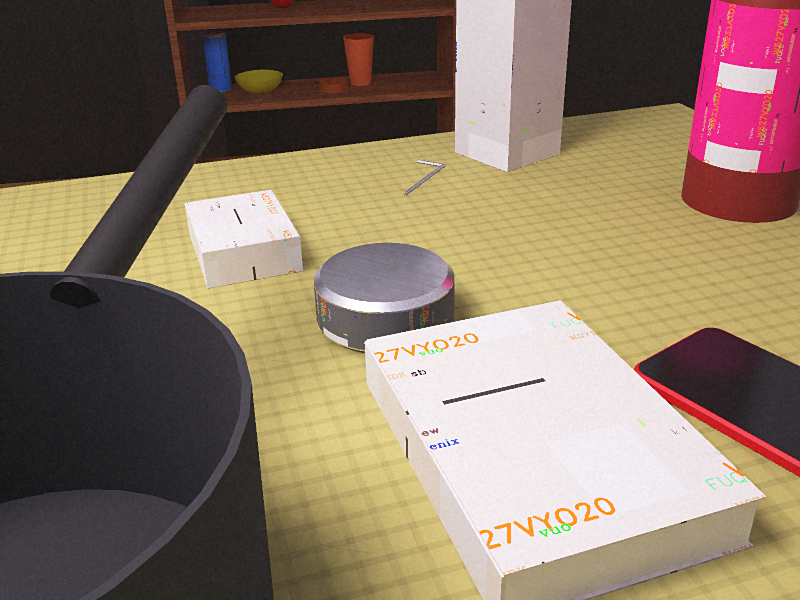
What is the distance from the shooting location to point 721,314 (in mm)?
517

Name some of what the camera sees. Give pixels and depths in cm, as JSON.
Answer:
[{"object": "book", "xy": [554, 457], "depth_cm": 36.2}, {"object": "can", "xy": [382, 292], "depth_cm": 47.9}]

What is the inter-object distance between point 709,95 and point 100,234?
1.495 feet

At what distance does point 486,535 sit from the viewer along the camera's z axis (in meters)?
0.323

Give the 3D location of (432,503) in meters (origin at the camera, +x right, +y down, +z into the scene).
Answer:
(0.015, 0.092, 0.378)

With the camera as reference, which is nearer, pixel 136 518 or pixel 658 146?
pixel 136 518

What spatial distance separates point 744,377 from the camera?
445mm

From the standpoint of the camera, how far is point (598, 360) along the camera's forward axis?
0.425 metres

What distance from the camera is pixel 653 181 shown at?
0.707 m

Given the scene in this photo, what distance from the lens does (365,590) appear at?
337mm

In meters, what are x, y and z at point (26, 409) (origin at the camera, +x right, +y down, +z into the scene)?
(-0.162, 0.048, 0.363)

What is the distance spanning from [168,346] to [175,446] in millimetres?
53

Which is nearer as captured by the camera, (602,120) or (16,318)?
(16,318)

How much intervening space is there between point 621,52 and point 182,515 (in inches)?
127.84

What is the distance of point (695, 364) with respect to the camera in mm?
456

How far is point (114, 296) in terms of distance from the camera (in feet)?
1.092

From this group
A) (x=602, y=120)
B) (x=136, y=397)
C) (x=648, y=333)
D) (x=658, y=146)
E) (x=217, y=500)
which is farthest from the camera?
(x=602, y=120)

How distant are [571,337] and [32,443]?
26.9cm
